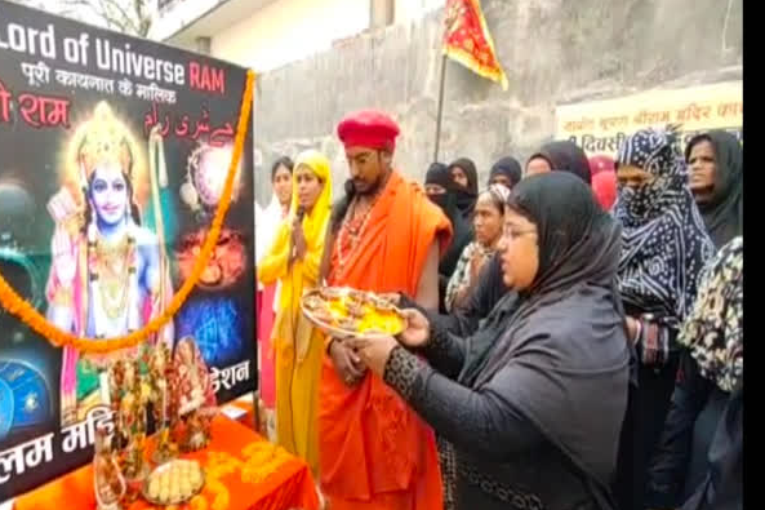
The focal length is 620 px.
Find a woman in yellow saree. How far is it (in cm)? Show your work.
Location: (289, 318)
Edge pixels: (305, 153), (315, 475)
Size in the image = √((315 - 305)² + (475 - 153)²) = 322 px
Real size ≈ 153.2 cm
Distance = focal length × real size / size in the image = 620 × 153.2 / 322 = 295.0 cm
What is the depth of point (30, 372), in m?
1.823
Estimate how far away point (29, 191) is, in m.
1.757
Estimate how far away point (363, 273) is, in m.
2.474
